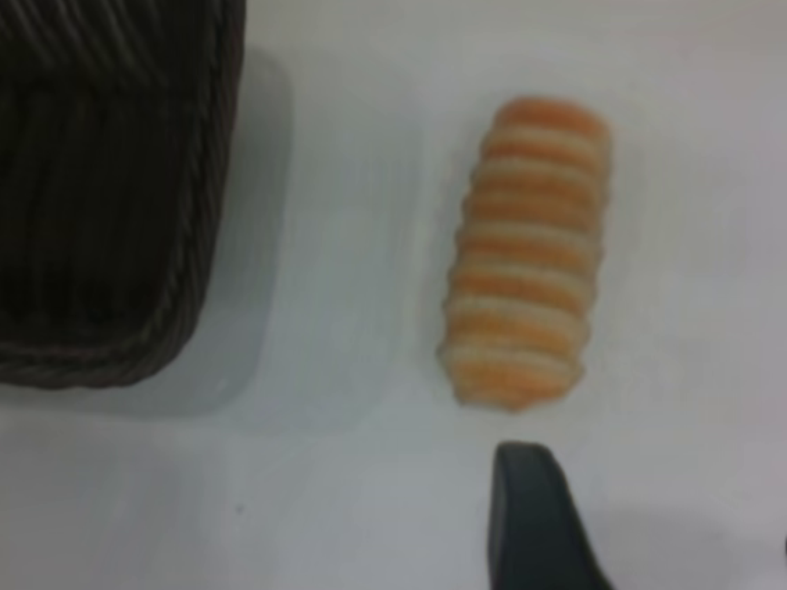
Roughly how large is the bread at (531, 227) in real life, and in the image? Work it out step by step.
Actual span ≈ 14.0 cm
Edges: (503, 406), (551, 100)
Apparent span = √((551 − 503)² + (406 − 100)²) = 310 px
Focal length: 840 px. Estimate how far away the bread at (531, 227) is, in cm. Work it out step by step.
Depth = focal length × actual span / apparent span = 840 × 14.0 / 310 = 37.9 cm
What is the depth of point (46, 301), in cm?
41.2
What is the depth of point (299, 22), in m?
0.457
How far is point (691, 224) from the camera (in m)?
0.396
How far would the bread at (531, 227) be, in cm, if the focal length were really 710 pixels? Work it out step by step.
Depth = focal length × actual span / apparent span = 710 × 14.0 / 310 = 32.1 cm
